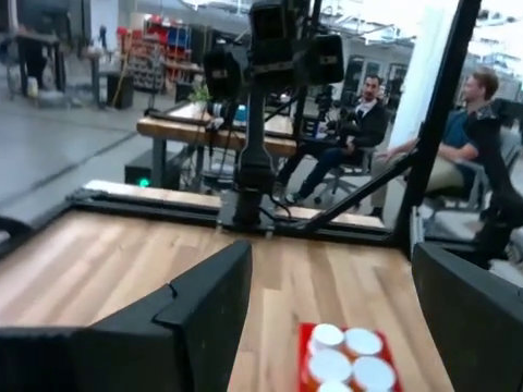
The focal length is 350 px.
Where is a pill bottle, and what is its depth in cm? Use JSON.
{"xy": [328, 363], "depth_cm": 37.7}
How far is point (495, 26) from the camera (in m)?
4.245
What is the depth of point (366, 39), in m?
4.251
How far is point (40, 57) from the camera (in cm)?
450.9
